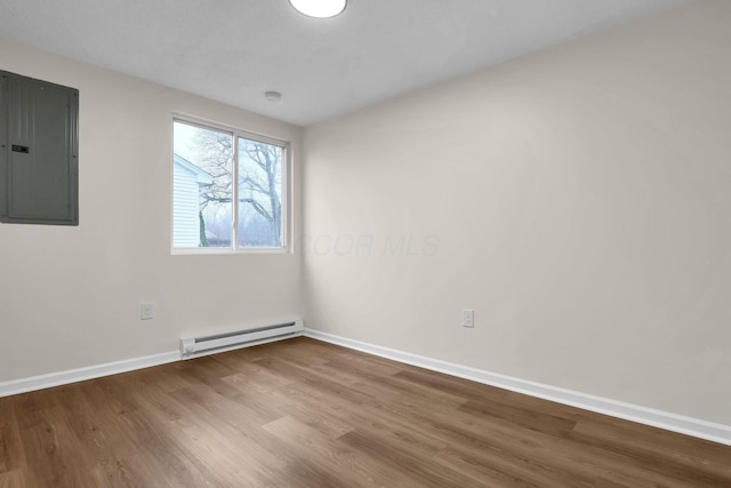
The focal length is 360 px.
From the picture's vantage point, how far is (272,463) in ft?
5.43

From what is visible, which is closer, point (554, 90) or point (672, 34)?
point (672, 34)

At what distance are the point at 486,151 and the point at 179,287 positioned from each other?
2.81 metres

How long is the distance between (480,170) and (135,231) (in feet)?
9.17

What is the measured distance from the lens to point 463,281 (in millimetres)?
2863

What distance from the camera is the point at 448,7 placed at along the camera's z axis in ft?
6.80

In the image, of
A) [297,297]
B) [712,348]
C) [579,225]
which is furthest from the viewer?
[297,297]

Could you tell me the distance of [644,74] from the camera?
2117 mm

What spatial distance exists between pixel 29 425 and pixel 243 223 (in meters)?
2.26

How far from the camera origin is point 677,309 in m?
2.01

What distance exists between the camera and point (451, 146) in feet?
9.62

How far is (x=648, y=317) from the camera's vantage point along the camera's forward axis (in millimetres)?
2092

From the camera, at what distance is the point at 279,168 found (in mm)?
4168

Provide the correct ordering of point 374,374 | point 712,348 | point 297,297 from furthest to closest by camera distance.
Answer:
point 297,297 → point 374,374 → point 712,348

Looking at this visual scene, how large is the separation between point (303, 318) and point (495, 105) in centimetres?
293

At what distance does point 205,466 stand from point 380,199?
96.8 inches

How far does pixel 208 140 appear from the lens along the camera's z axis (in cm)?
353

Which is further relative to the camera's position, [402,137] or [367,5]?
[402,137]

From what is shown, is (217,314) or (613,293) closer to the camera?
(613,293)

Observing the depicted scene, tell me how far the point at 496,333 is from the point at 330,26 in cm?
237

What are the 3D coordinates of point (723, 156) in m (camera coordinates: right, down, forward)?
(1.87, -0.46, 1.89)

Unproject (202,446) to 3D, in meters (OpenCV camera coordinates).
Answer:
(-0.80, 1.00, 1.79)

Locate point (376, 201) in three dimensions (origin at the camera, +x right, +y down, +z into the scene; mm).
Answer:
(104, -405, 3477)
